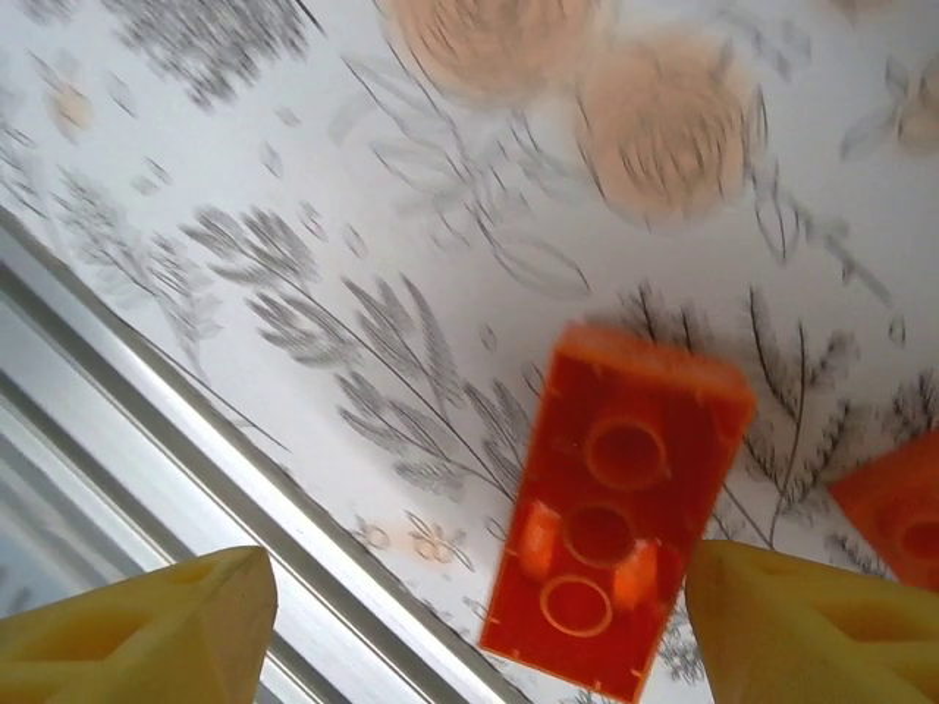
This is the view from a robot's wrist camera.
<question>To group a napkin with the straddled red-orange brick at pixel x=615, y=514, which side of the photo, left or right, should it be placed on?</question>
<answer>Right</answer>
<question>From the camera's spot, on which side of the metal rail at pixel x=147, y=424 should I tell someone to look for the straddled red-orange brick at pixel x=615, y=514, left or right?</question>
<answer>Right</answer>
<question>Assuming they are the same real size, which would fill more of this camera's frame, the straddled red-orange brick at pixel x=615, y=514 or the metal rail at pixel x=147, y=424?</question>
<answer>The straddled red-orange brick</answer>
